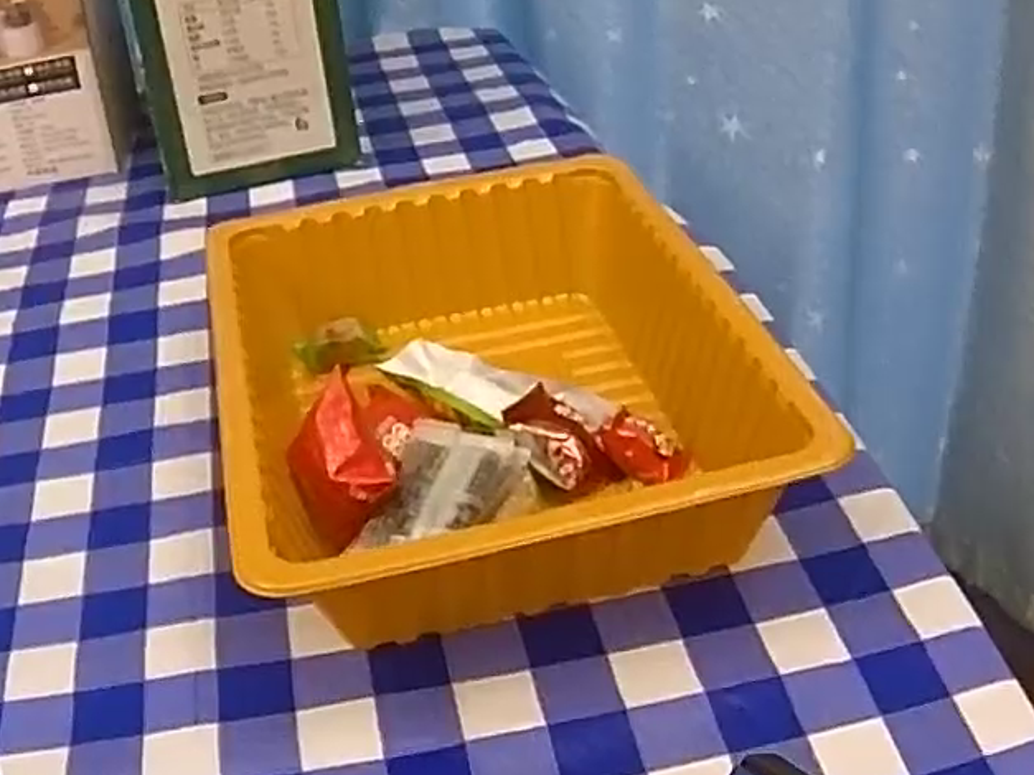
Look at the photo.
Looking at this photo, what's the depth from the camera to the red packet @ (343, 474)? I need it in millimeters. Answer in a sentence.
From where the picture was taken, the red packet @ (343, 474) is about 474 mm away.
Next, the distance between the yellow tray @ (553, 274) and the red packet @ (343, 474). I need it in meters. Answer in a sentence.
The red packet @ (343, 474) lies at a distance from the yellow tray @ (553, 274) of about 0.213 m.
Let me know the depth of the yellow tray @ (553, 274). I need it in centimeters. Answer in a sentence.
Measured from the camera, the yellow tray @ (553, 274) is 62.8 cm away.
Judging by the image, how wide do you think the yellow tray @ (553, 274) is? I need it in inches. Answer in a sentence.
For the yellow tray @ (553, 274), the width is 8.6 in.
